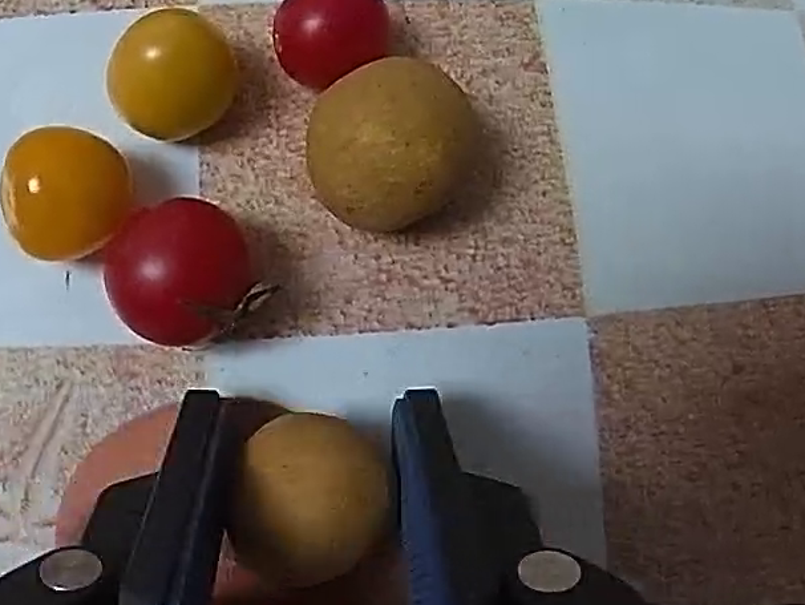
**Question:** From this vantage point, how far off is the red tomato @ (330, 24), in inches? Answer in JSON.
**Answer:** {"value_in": 5.3}

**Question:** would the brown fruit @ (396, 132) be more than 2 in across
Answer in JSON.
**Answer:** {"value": false}

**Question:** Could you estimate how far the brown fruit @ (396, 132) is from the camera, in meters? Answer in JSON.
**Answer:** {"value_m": 0.121}

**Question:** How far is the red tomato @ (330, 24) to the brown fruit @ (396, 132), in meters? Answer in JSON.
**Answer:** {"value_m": 0.025}

